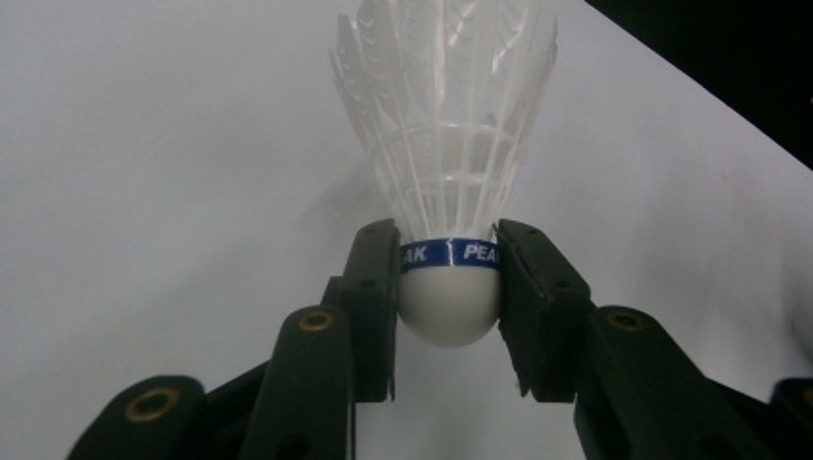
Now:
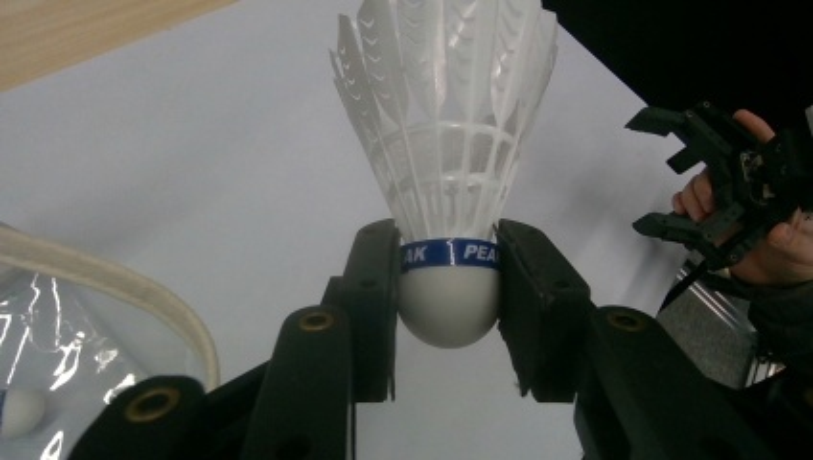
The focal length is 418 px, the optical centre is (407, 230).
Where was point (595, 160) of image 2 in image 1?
[649, 190]
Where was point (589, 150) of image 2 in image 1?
[634, 172]
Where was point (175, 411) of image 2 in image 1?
on the gripper
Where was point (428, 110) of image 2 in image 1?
moved
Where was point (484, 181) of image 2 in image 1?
moved
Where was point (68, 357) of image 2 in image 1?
out of view
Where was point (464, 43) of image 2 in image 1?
moved
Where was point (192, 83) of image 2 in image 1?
out of view
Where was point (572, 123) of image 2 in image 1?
[592, 122]
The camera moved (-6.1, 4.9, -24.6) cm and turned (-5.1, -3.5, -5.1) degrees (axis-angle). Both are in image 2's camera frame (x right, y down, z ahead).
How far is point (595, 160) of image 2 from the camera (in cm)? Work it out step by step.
In image 1: (649, 190)
Lens distortion: small
Without the rotation = (649, 190) rotated by (5.1, 3.5, 5.1) degrees = (692, 174)
Disparity in x = 692 - 595 = 97 px
Pixels from centre = 692 - 407 = 285 px
Depth = (focal length * move right - pixels from centre * move ahead) / disparity = (418 * (-6.1) - 285 * (-24.6)) / 97 = (-2549.8 - (-7011)) / 97 = 4461.2 / 97 = 46.0 cm
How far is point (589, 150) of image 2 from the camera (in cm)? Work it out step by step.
In image 1: (634, 172)
Lens distortion: small
Without the rotation = (634, 172) rotated by (5.1, 3.5, 5.1) degrees = (678, 153)
Disparity in x = 678 - 589 = 89 px
Pixels from centre = 678 - 407 = 271 px
Depth = (focal length * move right - pixels from centre * move ahead) / disparity = (418 * (-6.1) - 271 * (-24.6)) / 89 = (-2549.8 - (-6666.6)) / 89 = 4116.8 / 89 = 46.3 cm
